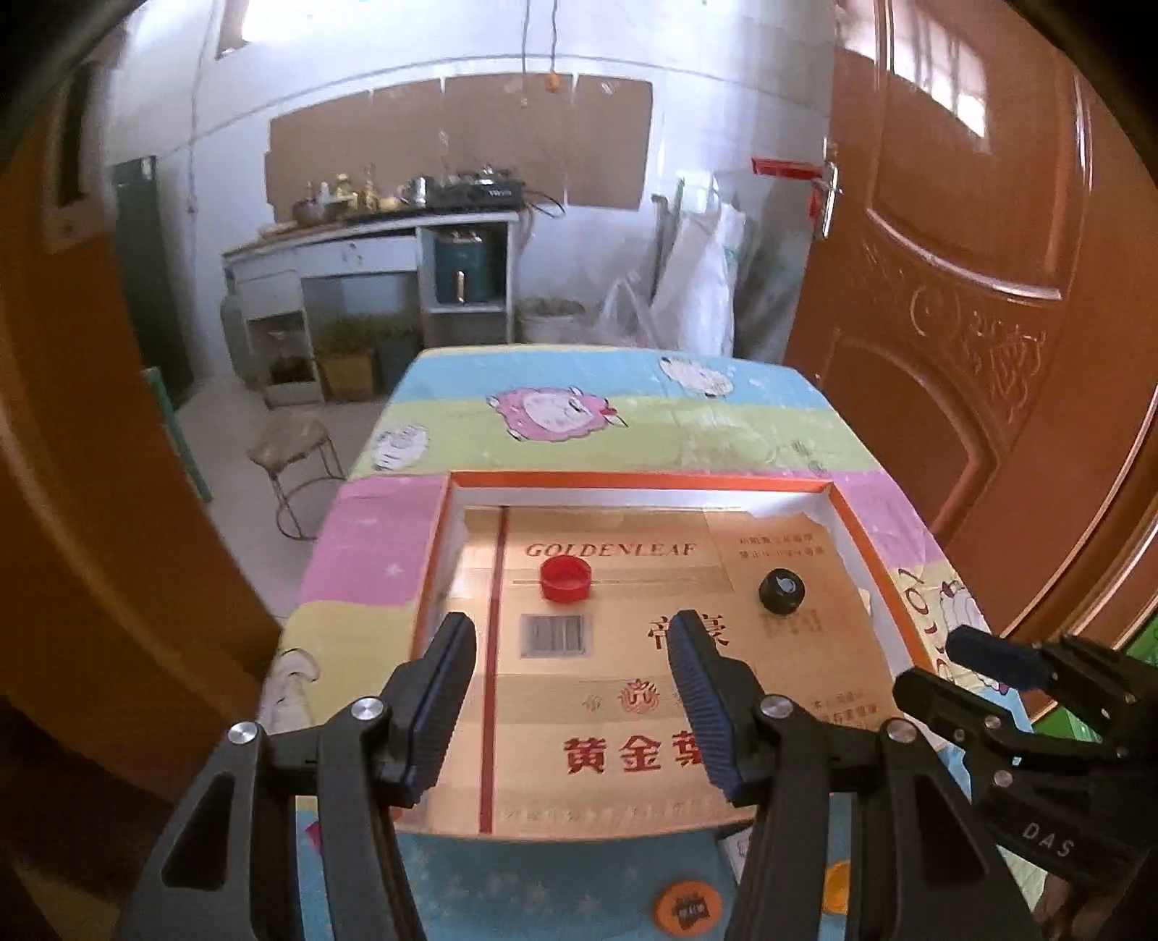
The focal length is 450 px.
Does the black cap seen at (x=782, y=589) fall inside the left half of the frame?
Answer: no
After a horizontal flip of the image, would the black cap seen at (x=782, y=589) sit on the left side of the red cap seen at (x=564, y=576)?
Answer: yes
